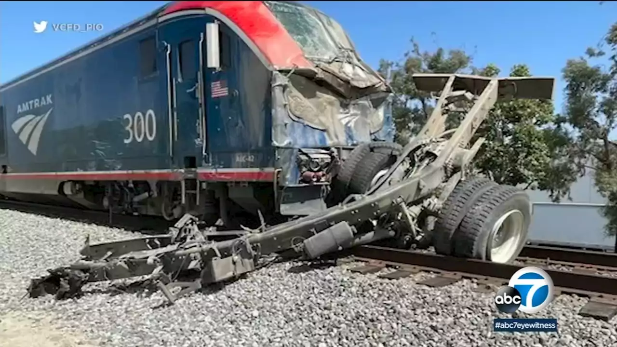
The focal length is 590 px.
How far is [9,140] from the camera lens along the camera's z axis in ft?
48.2

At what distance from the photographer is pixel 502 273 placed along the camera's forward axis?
4961mm

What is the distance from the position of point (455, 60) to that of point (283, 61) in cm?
896

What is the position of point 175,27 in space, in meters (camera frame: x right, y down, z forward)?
(-1.81, -1.99, 8.10)

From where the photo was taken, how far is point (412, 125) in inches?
577

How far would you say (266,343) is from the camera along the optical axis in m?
3.98

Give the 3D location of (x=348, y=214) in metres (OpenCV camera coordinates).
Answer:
(0.37, 0.38, 5.51)

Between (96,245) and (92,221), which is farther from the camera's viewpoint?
(92,221)

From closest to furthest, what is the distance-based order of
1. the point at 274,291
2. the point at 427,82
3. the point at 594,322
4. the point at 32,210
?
the point at 594,322, the point at 274,291, the point at 427,82, the point at 32,210

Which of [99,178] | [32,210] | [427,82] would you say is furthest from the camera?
[32,210]

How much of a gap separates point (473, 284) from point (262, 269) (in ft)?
6.64

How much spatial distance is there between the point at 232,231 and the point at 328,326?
2050 mm

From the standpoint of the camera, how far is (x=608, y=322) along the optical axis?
149 inches

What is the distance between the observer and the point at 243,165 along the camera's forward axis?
7.16m

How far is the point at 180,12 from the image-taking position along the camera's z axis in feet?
26.3

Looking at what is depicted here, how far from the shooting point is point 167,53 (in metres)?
8.26

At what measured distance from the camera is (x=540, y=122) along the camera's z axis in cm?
1163

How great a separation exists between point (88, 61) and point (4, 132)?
18.9ft

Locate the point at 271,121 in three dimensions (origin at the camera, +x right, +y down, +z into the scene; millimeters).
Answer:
(-426, -590, 6762)

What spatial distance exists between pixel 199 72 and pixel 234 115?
2.91ft

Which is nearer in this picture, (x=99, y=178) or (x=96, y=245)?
(x=96, y=245)

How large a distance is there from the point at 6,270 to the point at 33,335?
2784mm

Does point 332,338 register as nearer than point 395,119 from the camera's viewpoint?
Yes
